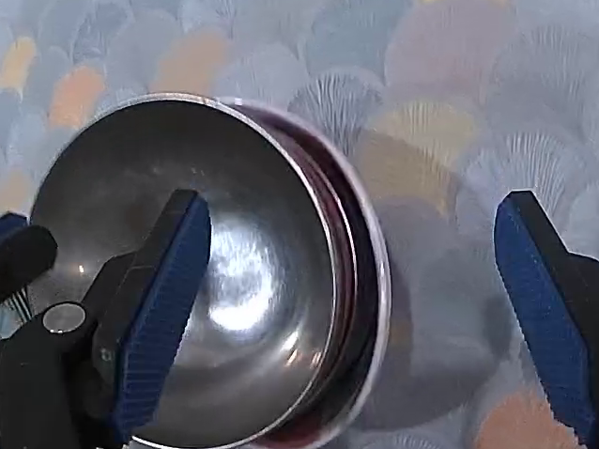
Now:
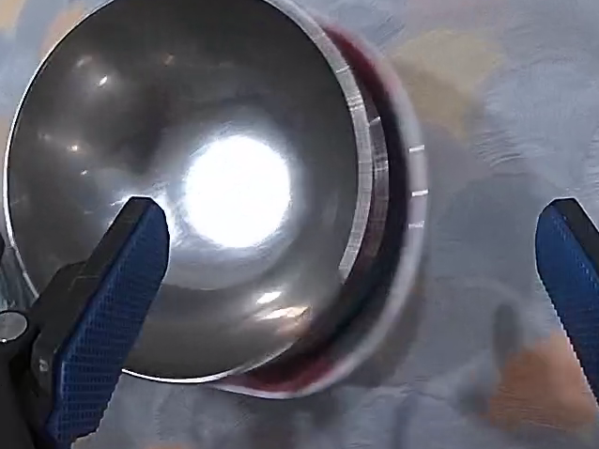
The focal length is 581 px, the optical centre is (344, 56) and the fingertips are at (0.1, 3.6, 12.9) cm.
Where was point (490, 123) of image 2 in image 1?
[468, 194]
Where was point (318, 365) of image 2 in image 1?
[314, 424]
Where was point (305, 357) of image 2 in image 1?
[302, 417]
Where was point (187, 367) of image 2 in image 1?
[199, 435]
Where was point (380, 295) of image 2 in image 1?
[368, 357]
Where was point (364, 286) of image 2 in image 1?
[354, 348]
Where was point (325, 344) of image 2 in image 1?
[320, 403]
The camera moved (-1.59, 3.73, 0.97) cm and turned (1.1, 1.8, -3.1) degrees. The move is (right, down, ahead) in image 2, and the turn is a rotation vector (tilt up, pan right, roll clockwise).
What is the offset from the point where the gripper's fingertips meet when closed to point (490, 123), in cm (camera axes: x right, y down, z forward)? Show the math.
In image 1: (468, 194)
Lens distortion: small
With the camera's turn undone = (468, 194) rotated by (-1.1, -1.8, 3.1) degrees = (442, 211)
Parallax in y = 211 - 123 = 88 px
Pixels from centre = 211 - 56 = 155 px
Depth = (focal length × move down - pixels from centre × move ahead) / parallax = (581 × 3.73 - 155 × 0.97) / 88 = (2167.13 - 150.35) / 88 = 2016.78 / 88 = 22.9 cm
Right of the camera = (x - centre x) × depth / focal length = (490 - 344) × 22.9 / 581 = 5.8 cm
Down from the camera = (y - centre y) × depth / focal length = (123 - 56) × 22.9 / 581 = 2.6 cm
From the fingertips = (right, down, depth) - fingertips = (5.8, 2.6, 22.9) - (0.1, 3.6, 12.9) = (5.7, -1.0, 10.0) cm
Would the fingertips close on that exact spot? no
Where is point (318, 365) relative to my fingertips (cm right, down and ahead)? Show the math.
In image 1: (314, 424)
Lens distortion: too large to triangulate
Estimated depth ≈ 15.1 cm
Right of the camera ≈ -0.8 cm
Down from the camera ≈ 9.0 cm
From the fingertips = (right, down, depth) - fingertips = (-0.8, 9.0, 15.1) - (0.1, 3.6, 12.9) = (-0.9, 5.4, 2.2) cm
Would the fingertips close on that exact spot? no
